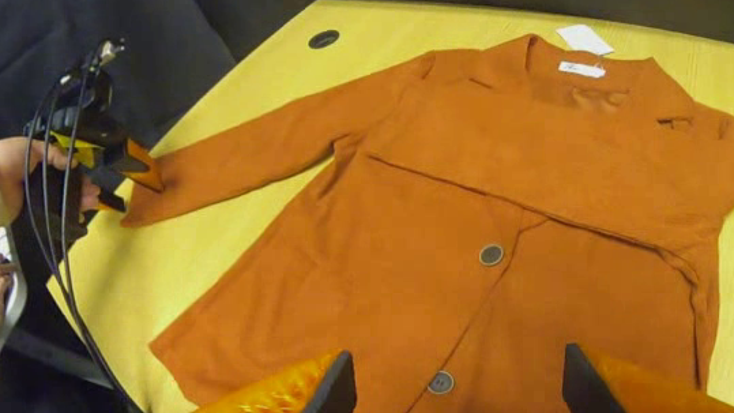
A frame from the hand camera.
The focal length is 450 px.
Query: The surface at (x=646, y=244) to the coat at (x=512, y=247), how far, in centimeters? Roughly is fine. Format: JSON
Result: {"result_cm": 11}
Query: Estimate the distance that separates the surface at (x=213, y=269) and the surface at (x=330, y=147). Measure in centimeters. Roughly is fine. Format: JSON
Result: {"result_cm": 21}
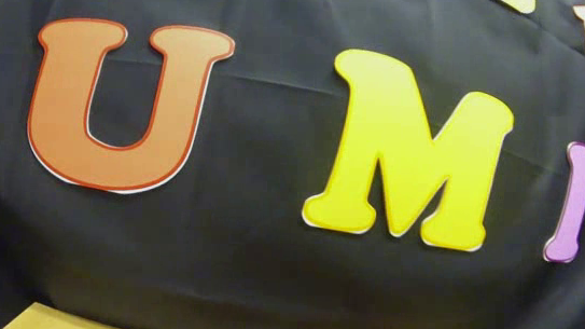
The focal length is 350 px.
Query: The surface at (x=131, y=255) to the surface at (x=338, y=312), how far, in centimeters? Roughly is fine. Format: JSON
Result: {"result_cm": 37}
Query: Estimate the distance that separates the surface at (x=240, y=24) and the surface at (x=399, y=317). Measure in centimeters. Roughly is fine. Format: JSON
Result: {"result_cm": 62}
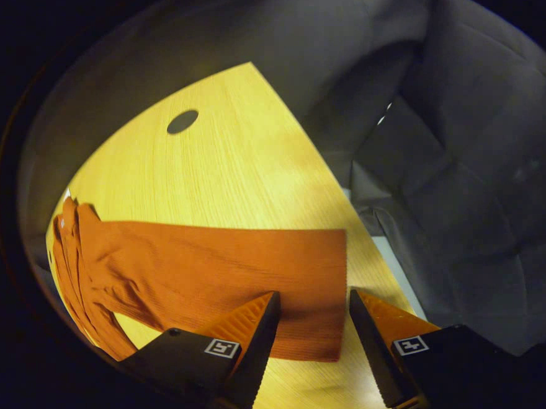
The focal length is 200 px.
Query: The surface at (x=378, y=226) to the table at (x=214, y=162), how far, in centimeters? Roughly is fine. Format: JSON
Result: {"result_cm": 85}
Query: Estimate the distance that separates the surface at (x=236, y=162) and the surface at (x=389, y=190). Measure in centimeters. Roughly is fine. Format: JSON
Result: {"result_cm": 69}
